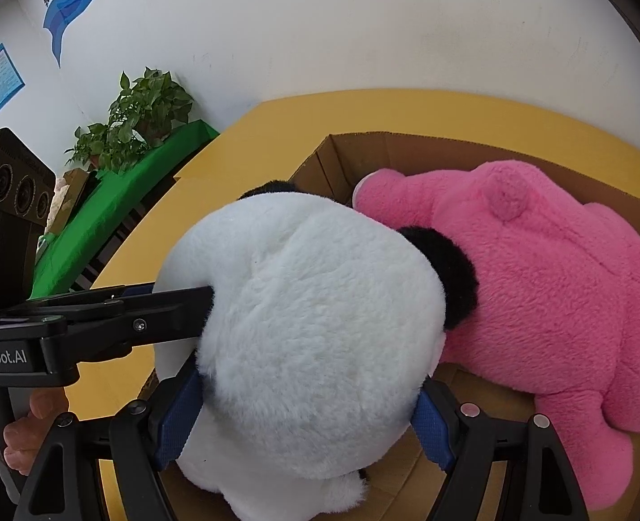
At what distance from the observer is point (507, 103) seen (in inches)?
15.08

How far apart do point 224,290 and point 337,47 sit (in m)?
0.657

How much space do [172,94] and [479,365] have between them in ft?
3.636

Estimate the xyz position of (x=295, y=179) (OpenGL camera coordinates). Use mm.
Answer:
(-21, 74, -242)

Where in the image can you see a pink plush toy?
(552, 290)

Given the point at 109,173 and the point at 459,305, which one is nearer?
the point at 459,305

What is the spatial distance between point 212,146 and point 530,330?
2.342ft

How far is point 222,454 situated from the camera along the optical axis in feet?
0.293

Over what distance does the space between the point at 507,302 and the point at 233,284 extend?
11.2cm

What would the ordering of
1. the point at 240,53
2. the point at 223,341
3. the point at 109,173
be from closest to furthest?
1. the point at 223,341
2. the point at 240,53
3. the point at 109,173

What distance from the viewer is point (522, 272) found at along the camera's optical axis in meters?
0.094

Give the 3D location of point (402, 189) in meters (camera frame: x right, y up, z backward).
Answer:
(0.063, 0.054, -0.199)

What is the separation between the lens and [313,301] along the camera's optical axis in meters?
0.087

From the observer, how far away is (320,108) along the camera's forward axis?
21.63 inches

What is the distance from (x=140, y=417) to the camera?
0.056m

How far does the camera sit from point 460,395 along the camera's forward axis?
0.499 ft

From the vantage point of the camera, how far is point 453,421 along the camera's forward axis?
6.4cm

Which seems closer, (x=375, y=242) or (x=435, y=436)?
(x=435, y=436)
